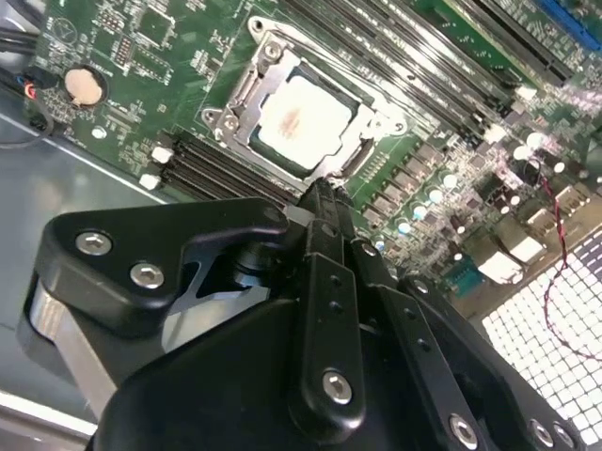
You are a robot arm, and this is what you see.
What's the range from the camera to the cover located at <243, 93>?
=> It's roughly 20.1 cm from the lens.
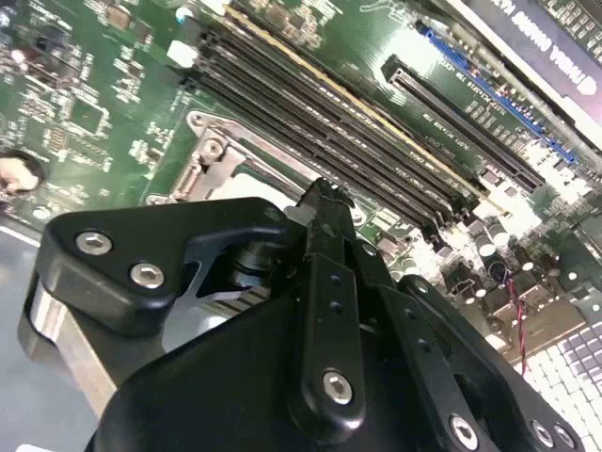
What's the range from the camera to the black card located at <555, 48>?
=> It's roughly 8.4 cm from the lens.
